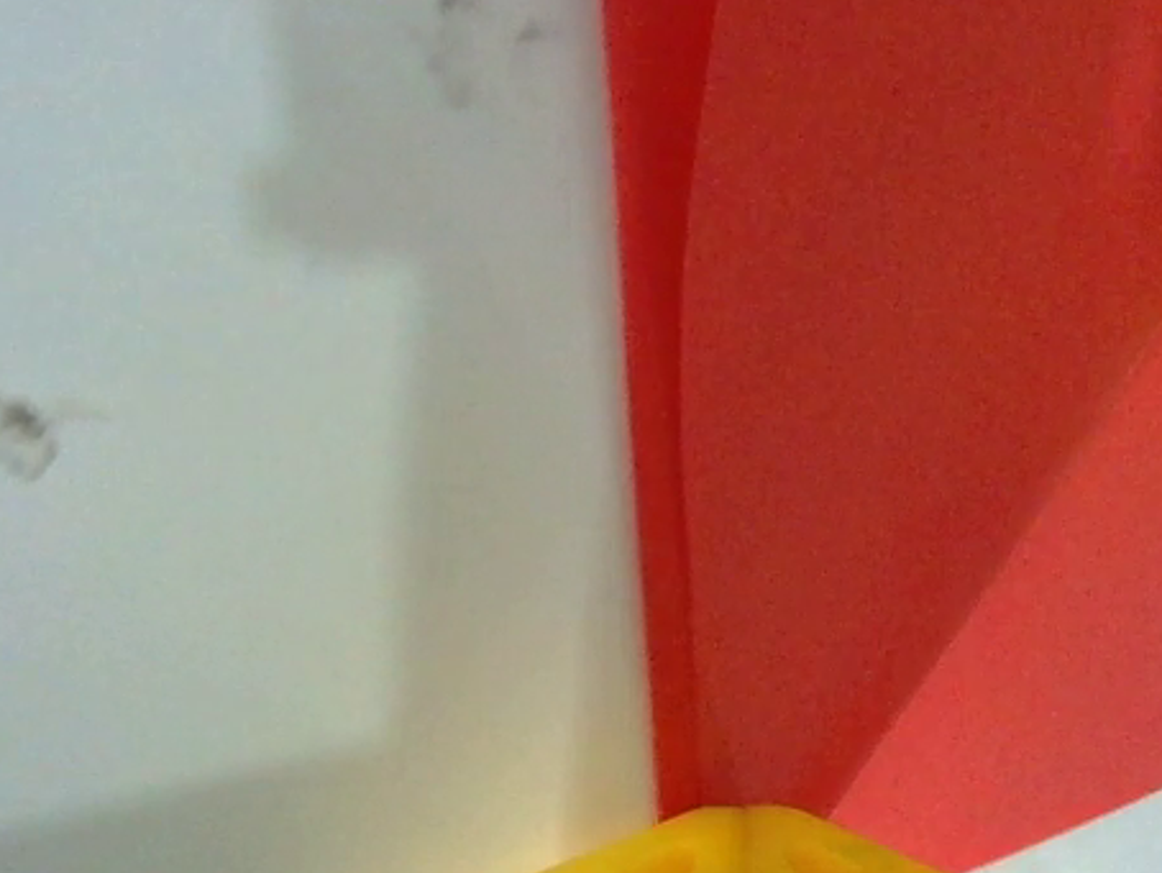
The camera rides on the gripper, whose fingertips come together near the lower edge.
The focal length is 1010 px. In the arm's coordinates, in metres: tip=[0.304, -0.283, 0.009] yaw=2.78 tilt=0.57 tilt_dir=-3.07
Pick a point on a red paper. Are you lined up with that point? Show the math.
Red paper: pixel (1022, 364)
Where the gripper would land: (741, 866)
Offset right in the picture ≈ 0.029 m
Offset up in the picture ≈ 0.046 m
Picture right, in the arm's axes = (cos(yaw), sin(yaw)) = (cos(2.78), sin(2.78)) = (-0.935, 0.354)
Picture up, in the arm's axes = (-sin(yaw), cos(yaw)) = (-0.354, -0.935)
Move = offset right * picture right + offset up * picture up = 0.029 * (-0.935, 0.354) + 0.046 * (-0.354, -0.935) = (-0.043, -0.033) m
Goal = tip + move = (0.304, -0.283) + (-0.043, -0.033) = (0.261, -0.316) m
Distance to move = sqrt((-0.043)^2 + (-0.033)^2) = 0.054 m
Lined up (within 0.02 m)? 0.054 >= 0.02, so no
